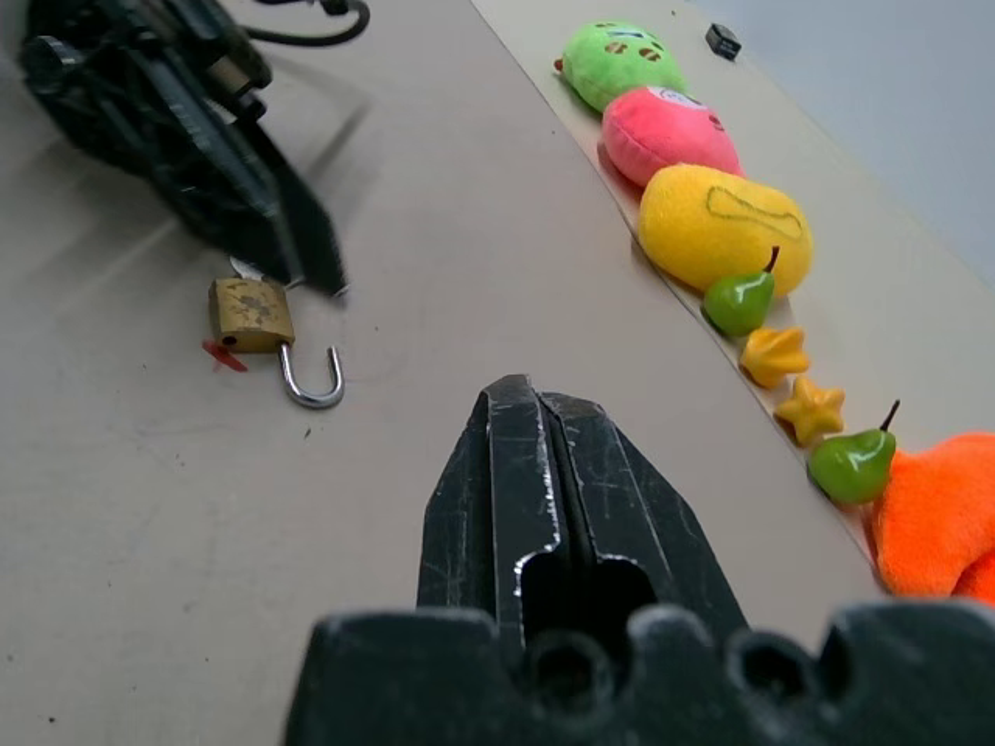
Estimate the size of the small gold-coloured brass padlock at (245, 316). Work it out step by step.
True size ≈ 2.5 cm
Endpoints: (210, 316), (289, 316)
Size in pixels = 289 - 210 = 79 px
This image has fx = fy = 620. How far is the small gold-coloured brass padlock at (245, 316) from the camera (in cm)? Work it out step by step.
Distance = focal length · true size / size in pixels = 620 · 2.5 / 79 = 19.6 cm
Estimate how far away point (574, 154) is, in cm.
37.4
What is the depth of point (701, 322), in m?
0.31
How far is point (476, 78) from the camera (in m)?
0.39
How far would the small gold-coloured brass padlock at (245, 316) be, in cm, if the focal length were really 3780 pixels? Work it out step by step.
Distance = focal length · true size / size in pixels = 3780 · 2.5 / 79 = 119.6 cm
